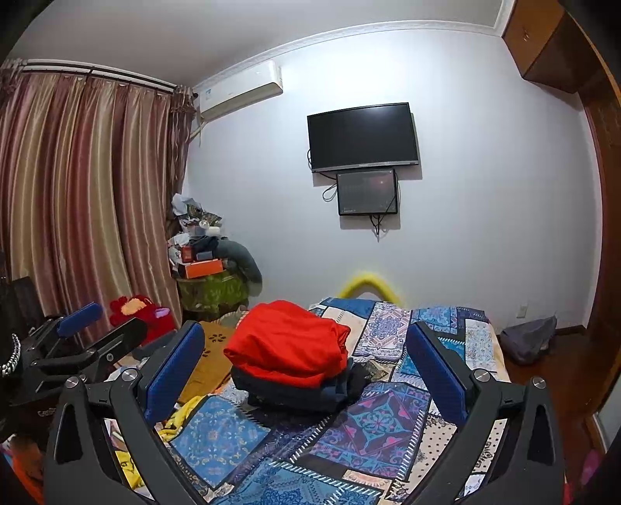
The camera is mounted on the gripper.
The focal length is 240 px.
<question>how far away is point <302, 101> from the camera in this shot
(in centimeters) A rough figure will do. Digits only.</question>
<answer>159</answer>
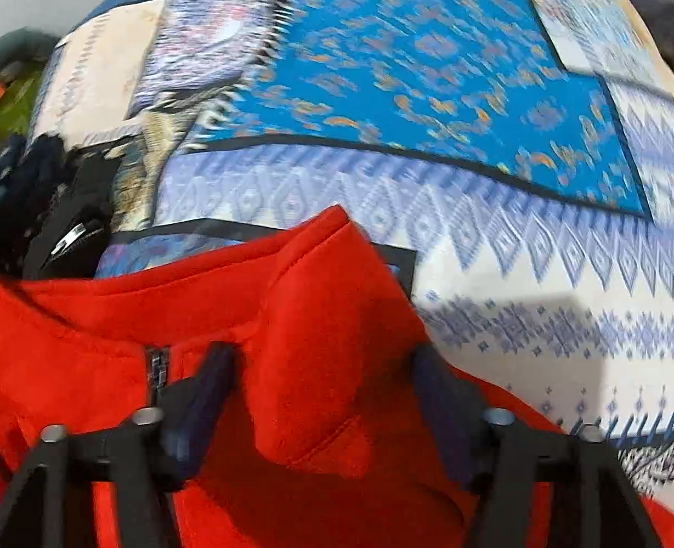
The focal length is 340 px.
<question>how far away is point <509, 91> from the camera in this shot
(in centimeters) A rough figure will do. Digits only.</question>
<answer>17</answer>
